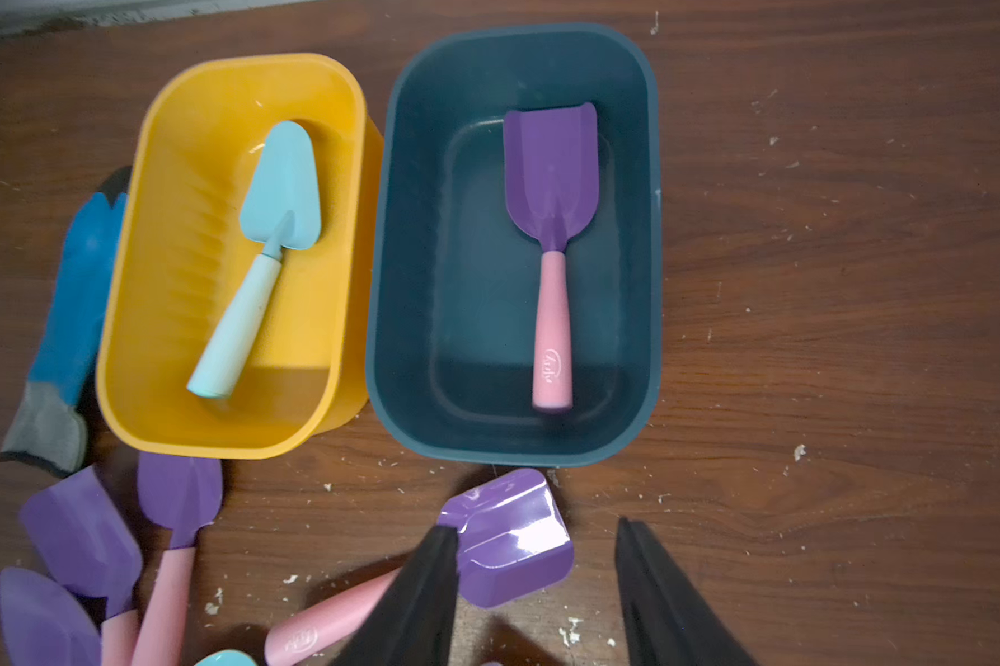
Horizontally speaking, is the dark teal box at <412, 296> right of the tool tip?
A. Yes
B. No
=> B
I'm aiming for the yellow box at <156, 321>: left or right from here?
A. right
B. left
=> B
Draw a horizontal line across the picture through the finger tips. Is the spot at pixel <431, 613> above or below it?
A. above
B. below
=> B
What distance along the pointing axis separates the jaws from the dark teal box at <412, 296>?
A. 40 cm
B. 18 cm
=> B
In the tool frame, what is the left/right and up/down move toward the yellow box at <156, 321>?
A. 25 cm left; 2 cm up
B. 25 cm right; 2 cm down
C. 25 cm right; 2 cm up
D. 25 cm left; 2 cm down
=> D
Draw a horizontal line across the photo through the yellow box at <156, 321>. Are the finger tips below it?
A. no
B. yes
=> B
